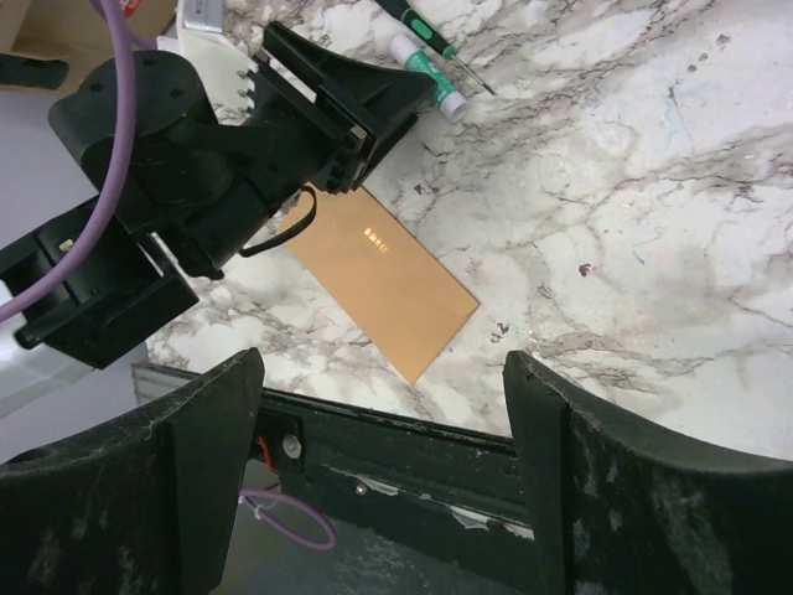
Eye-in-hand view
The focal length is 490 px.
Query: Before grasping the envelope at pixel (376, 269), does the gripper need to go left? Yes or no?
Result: yes
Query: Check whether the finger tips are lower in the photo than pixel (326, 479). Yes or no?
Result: no
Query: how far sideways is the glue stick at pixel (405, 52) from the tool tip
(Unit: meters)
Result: right: 0.012 meters
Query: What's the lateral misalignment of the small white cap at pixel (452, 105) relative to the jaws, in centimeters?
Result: right: 4.7 centimeters
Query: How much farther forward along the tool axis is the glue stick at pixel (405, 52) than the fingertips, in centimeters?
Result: 33.1 centimeters
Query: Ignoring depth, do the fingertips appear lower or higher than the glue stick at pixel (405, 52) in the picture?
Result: lower
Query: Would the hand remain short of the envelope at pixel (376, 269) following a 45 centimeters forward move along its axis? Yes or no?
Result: no
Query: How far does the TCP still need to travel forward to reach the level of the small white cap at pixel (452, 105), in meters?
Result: 0.269 meters
